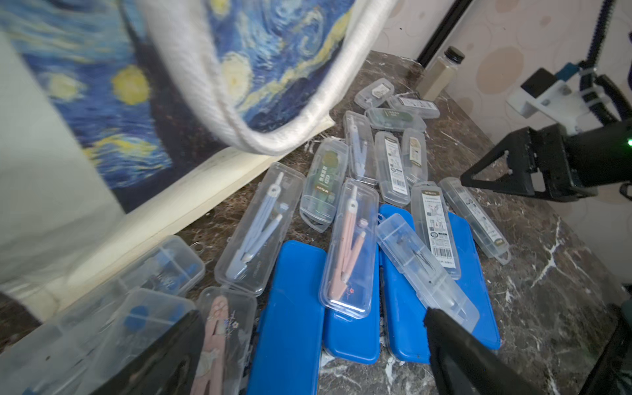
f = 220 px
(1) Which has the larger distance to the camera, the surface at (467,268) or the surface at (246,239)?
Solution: surface at (467,268)
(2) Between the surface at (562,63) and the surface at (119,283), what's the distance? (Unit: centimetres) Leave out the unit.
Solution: 84.0
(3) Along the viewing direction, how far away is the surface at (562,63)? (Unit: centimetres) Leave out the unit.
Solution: 49.2
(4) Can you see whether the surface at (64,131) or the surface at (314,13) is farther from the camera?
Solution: surface at (314,13)
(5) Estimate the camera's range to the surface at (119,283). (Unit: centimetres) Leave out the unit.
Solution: 15.4
